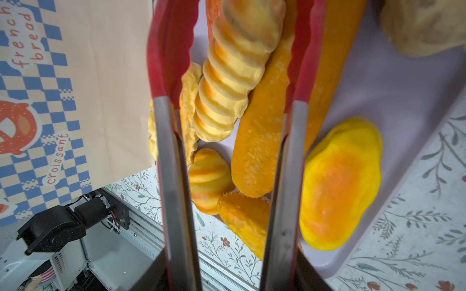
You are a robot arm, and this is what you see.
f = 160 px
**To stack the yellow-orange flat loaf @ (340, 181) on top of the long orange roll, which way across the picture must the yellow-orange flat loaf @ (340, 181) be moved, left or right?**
Left

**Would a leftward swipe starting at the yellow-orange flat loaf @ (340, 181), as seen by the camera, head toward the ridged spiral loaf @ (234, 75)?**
Yes

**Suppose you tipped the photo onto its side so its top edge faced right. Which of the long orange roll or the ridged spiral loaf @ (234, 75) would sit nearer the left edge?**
The long orange roll

